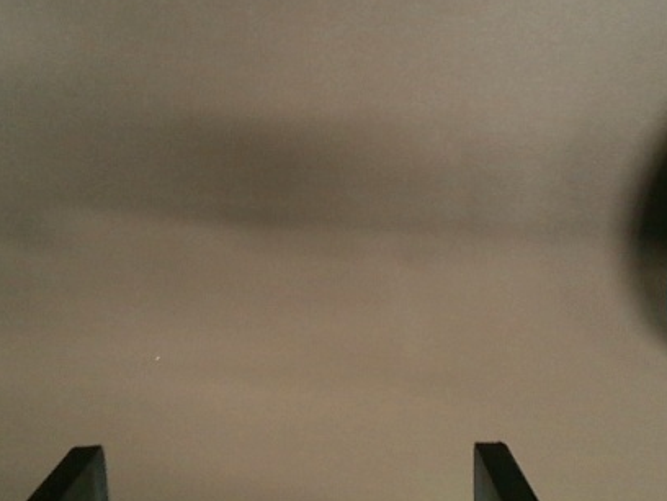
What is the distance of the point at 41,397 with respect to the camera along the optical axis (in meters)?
0.316

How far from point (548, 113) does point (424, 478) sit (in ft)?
0.691

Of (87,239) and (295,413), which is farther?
(295,413)

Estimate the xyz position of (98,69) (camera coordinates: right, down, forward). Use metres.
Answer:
(-0.079, -0.061, 0.209)

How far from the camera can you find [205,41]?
0.201 meters

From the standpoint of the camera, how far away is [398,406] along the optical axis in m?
0.302

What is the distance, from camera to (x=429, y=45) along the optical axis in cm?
19.6

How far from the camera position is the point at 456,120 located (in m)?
0.211

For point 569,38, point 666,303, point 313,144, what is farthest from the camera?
point 666,303

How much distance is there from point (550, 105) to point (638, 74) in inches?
1.10

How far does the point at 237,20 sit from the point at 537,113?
102mm

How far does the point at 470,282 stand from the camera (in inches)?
9.96

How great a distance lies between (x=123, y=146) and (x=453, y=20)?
0.402 ft

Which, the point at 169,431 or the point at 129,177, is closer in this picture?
the point at 129,177

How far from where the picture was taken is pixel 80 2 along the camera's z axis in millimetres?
195

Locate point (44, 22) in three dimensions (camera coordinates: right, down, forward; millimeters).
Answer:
(-93, -74, 200)

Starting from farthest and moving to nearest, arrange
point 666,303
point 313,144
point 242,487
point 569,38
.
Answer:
point 242,487, point 666,303, point 313,144, point 569,38

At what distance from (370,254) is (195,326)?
0.087 m

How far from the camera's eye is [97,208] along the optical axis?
9.60 inches

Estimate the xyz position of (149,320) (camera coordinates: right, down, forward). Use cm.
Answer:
(-8.0, 3.0, 27.8)

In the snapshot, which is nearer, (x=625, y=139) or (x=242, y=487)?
(x=625, y=139)

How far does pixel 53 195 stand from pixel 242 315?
90 mm

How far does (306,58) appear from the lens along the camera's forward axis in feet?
0.661
